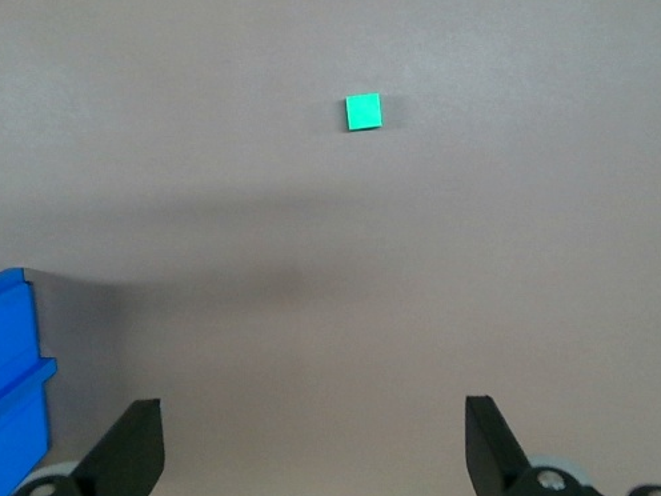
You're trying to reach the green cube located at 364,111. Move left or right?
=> right
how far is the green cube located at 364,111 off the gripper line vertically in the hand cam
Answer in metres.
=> up by 0.127 metres
